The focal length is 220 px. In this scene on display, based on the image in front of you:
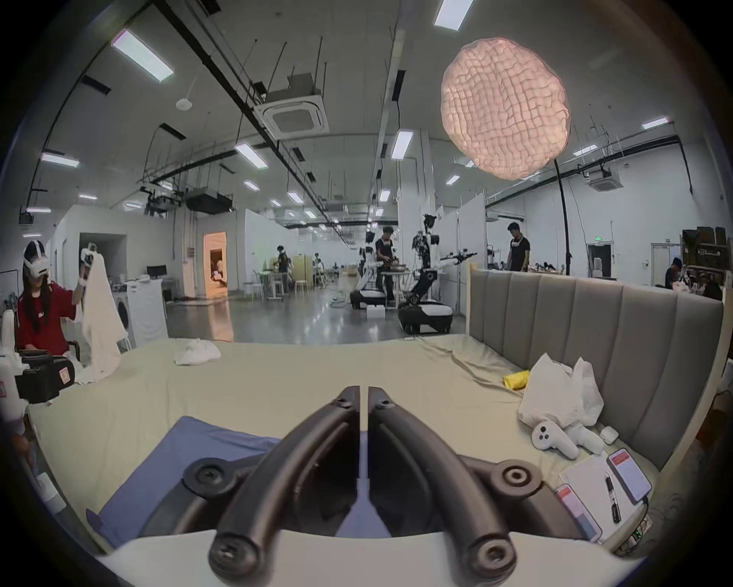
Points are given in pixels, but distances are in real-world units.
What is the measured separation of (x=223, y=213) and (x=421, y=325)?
7.14 m

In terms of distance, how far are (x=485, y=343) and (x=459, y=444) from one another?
0.65 metres

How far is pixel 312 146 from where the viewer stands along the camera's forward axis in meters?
5.57

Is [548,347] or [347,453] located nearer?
[347,453]

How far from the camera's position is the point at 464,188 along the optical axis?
6435mm

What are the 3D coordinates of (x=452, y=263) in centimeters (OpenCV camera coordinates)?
(105.7, -36.8, 251.1)

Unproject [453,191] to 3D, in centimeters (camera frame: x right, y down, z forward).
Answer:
(292.0, -345.6, 642.3)

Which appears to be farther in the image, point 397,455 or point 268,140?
point 268,140

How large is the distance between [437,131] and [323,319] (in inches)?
235.24

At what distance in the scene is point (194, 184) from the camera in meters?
5.03

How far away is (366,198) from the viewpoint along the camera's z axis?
7365 mm

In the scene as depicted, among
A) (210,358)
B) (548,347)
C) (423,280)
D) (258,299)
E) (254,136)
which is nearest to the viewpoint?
(548,347)

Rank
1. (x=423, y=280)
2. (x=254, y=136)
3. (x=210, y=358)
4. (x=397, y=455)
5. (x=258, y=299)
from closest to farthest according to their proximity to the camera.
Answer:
(x=397, y=455) < (x=210, y=358) < (x=423, y=280) < (x=254, y=136) < (x=258, y=299)

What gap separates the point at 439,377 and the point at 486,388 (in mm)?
169

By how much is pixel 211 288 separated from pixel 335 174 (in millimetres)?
5752

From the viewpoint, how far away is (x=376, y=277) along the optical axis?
437.1 cm

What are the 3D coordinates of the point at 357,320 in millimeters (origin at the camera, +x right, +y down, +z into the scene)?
(-154, 421, 3477)

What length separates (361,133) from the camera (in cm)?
500.0

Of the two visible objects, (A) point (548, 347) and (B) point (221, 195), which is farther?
(B) point (221, 195)

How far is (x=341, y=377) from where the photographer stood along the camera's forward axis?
73.1cm

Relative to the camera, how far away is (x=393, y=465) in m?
0.07

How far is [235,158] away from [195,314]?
181.69 inches

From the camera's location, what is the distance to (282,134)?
2.92 metres
